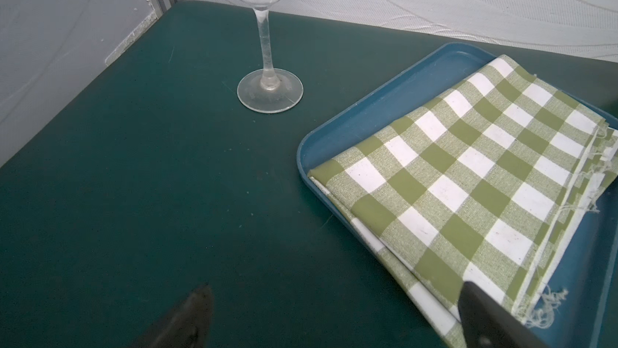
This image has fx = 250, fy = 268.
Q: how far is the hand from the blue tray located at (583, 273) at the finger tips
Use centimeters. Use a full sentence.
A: The separation between the fingertips and the blue tray located at (583, 273) measures 19 centimeters.
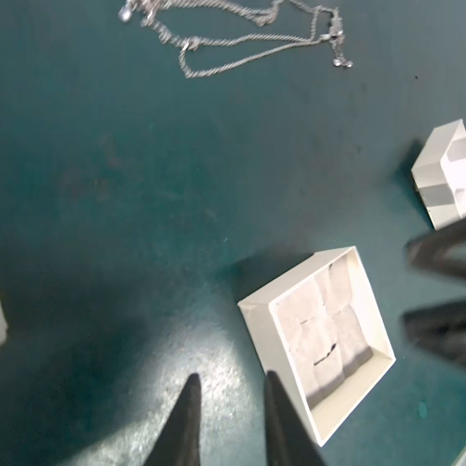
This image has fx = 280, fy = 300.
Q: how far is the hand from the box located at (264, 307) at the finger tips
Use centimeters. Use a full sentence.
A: The separation between the fingertips and the box located at (264, 307) measures 5 centimeters.
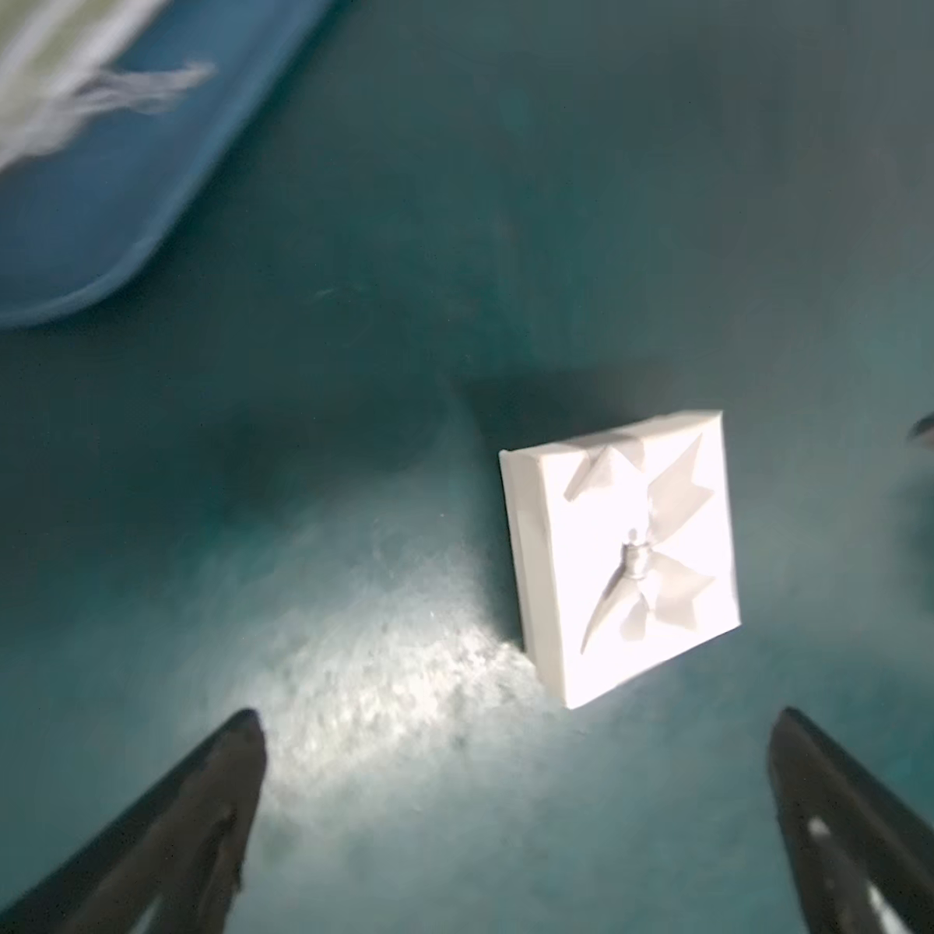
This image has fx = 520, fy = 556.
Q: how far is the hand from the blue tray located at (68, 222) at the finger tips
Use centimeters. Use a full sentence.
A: The separation between the fingertips and the blue tray located at (68, 222) measures 15 centimeters.
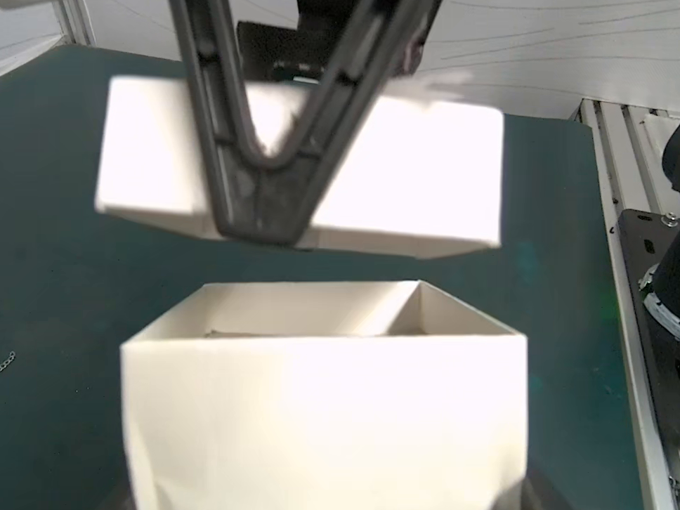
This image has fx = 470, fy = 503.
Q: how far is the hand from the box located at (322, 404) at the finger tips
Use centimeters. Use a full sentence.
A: The separation between the fingertips and the box located at (322, 404) measures 3 centimeters.
